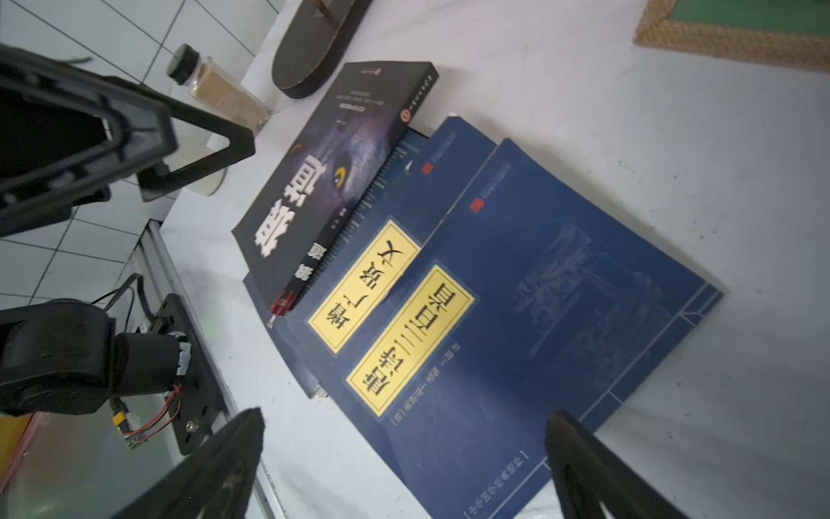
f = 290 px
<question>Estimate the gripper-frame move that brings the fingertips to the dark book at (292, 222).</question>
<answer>3.8 in left, 0.1 in up, 6.8 in forward</answer>
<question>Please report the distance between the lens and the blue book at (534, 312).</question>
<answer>6.1 in</answer>
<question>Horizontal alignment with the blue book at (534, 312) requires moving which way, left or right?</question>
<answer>Right</answer>
